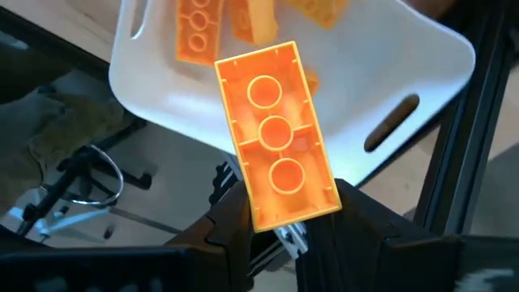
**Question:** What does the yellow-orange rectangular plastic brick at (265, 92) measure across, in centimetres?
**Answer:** 3.0 centimetres.

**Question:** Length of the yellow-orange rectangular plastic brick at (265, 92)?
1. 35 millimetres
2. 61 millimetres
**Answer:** 2

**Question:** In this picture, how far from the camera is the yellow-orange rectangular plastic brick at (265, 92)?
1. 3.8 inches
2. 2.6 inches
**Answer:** 1

